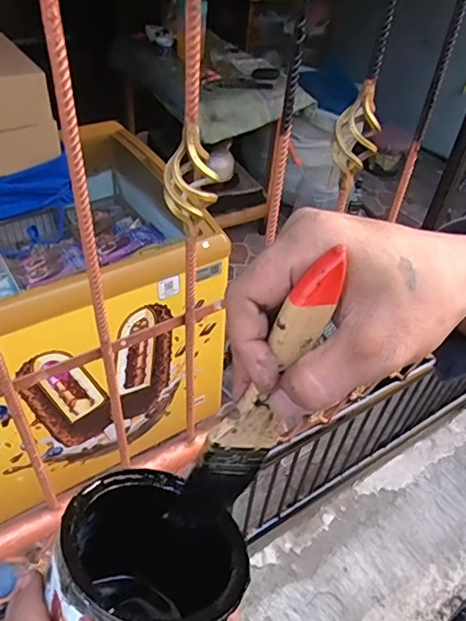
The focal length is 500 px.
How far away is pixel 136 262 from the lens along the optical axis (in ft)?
3.899

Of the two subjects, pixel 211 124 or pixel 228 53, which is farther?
pixel 228 53

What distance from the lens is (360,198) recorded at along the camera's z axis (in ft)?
8.728

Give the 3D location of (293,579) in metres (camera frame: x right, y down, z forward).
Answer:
(0.181, 0.801, 1.478)

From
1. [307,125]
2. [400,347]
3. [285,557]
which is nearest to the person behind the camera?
[400,347]

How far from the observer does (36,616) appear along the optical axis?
9.06 inches

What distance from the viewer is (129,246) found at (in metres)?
1.324

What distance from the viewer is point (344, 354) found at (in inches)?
7.61

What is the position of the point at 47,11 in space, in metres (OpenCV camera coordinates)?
(-0.136, -0.219, 0.363)

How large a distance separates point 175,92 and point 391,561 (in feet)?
6.359

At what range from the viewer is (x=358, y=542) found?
159.0 centimetres

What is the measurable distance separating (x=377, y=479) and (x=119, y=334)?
1060 mm

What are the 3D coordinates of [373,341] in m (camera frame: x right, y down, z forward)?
(0.054, 0.012, 0.192)

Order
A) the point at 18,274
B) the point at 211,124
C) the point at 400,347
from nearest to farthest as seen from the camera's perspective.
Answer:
1. the point at 400,347
2. the point at 18,274
3. the point at 211,124

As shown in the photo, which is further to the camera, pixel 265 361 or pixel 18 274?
pixel 18 274

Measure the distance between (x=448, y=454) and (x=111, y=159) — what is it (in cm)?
156.9

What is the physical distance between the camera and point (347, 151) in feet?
1.998

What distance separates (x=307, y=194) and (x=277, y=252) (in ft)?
7.673

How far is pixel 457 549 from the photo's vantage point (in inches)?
65.74

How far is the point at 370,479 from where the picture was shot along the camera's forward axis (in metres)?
1.694

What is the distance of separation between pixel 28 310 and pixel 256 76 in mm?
1592

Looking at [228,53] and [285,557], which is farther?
[228,53]

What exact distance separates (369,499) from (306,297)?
1.658 m
